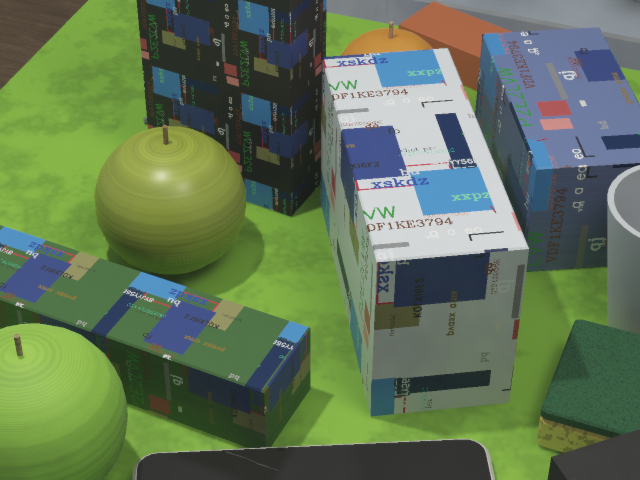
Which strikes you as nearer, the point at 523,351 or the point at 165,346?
the point at 165,346

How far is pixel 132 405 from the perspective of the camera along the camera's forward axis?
25.64 inches

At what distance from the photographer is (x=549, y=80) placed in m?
0.74

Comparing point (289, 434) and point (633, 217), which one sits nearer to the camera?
point (289, 434)

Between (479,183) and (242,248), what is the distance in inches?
6.40

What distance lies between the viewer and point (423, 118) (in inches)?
26.30

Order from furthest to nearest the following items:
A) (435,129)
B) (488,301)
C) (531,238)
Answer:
(531,238), (435,129), (488,301)

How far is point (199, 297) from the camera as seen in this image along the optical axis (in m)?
0.65

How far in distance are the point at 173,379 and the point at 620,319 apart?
0.22m

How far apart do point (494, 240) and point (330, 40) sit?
1.121ft

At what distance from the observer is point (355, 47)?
79.6cm

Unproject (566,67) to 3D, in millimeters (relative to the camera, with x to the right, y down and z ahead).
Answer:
(134, -93, 755)

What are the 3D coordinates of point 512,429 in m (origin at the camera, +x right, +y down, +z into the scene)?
(0.089, 0.087, 0.641)

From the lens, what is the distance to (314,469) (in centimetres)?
61.1

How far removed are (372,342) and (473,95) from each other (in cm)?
28.2

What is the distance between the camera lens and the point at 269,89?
71.5 centimetres

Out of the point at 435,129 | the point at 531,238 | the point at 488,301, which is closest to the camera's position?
the point at 488,301

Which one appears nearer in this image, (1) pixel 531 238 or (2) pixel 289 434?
(2) pixel 289 434

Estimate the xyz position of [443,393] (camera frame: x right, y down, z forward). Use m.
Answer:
(0.057, 0.071, 0.643)

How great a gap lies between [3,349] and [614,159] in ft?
1.02

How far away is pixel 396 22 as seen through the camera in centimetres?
216.3

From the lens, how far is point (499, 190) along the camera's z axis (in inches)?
24.57

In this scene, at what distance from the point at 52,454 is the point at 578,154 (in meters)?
0.30
